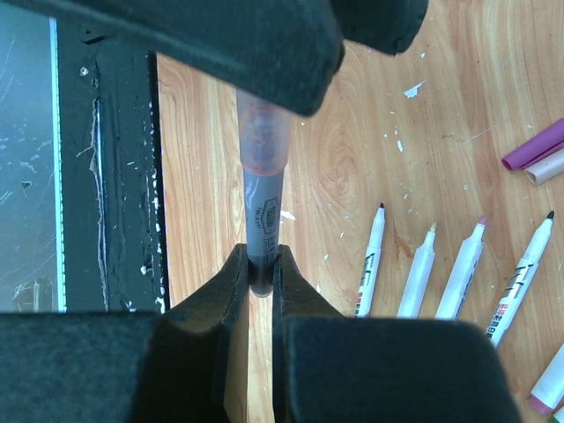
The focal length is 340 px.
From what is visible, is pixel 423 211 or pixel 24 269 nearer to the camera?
pixel 423 211

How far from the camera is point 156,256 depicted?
318 millimetres

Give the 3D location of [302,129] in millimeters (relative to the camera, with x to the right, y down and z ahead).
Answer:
(19, -66, 281)

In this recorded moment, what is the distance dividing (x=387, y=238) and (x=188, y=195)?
176 mm

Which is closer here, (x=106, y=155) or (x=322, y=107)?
(x=322, y=107)

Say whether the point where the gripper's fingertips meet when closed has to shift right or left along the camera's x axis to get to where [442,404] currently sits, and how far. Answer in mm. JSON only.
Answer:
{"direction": "right", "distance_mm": 20}

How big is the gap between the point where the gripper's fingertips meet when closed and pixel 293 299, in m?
0.06

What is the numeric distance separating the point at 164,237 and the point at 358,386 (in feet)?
1.01

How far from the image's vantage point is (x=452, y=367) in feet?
0.10

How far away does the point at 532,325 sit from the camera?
0.22 meters

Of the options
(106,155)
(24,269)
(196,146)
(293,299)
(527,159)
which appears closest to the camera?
(293,299)

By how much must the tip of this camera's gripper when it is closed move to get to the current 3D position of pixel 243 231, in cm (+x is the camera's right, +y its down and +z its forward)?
(-2.4, -0.1, 14.2)

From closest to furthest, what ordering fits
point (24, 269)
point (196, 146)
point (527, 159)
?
point (527, 159) < point (196, 146) < point (24, 269)

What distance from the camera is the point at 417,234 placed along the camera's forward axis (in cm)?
24.7

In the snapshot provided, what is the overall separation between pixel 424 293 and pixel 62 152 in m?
0.38

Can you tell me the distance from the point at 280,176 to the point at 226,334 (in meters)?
0.05

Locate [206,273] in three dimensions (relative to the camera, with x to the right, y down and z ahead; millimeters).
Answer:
(-63, 56, 299)

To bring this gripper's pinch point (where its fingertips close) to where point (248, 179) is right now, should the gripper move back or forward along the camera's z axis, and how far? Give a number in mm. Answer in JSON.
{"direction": "back", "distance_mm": 57}

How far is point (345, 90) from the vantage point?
273 mm

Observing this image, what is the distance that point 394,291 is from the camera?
0.25 m

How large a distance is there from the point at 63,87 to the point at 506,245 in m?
0.44

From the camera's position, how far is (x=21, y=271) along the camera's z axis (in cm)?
36.9

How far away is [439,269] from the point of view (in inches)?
9.45

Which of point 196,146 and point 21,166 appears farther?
point 21,166

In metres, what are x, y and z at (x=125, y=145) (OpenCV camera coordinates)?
(-0.153, -0.063, 0.339)

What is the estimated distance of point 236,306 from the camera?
8.3 cm

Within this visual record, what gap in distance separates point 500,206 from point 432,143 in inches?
2.49
